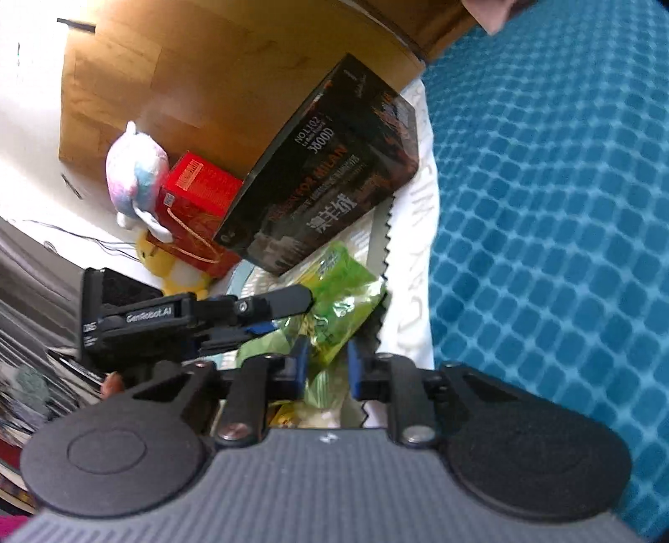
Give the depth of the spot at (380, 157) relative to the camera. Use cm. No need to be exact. Roughly 20 cm.
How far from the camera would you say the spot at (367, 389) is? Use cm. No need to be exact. Roughly 9 cm.
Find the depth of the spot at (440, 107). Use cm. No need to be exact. Roughly 21 cm.
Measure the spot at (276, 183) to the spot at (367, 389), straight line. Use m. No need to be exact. Roughly 0.18 m.
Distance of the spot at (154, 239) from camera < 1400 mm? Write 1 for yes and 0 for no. 1
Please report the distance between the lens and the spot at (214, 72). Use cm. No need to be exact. Roughly 36 cm.
